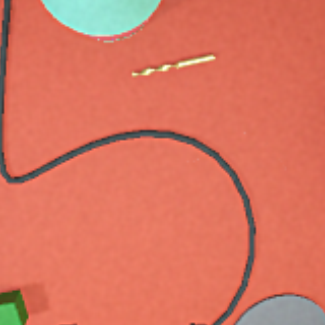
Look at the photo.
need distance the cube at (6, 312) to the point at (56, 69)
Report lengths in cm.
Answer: About 18.0 cm
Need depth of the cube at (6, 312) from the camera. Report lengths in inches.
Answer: About 14.4 in
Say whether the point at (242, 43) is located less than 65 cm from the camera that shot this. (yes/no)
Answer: Yes
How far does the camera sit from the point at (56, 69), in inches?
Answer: About 14.1 in
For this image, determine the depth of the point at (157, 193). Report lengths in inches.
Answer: About 15.0 in
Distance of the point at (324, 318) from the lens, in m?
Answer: About 0.407 m
